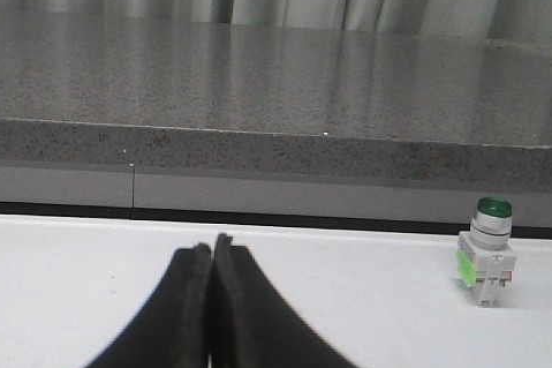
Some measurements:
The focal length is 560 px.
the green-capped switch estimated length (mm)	85
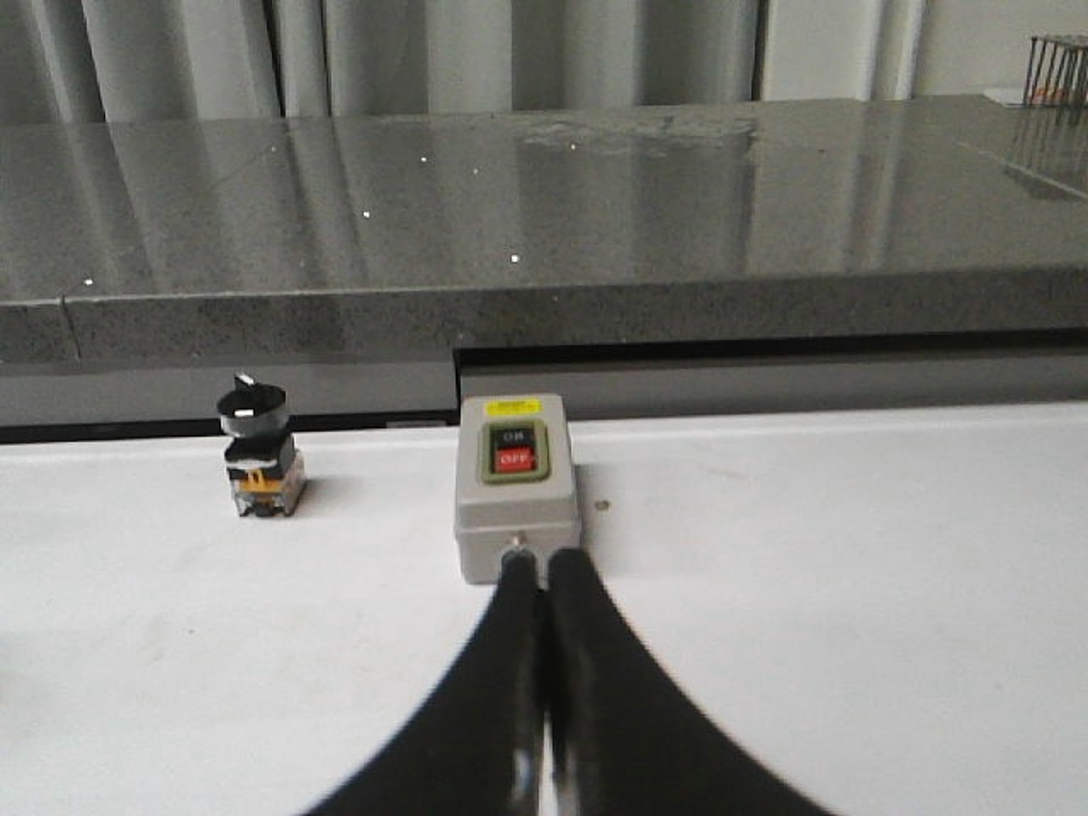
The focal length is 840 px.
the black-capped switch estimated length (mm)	75
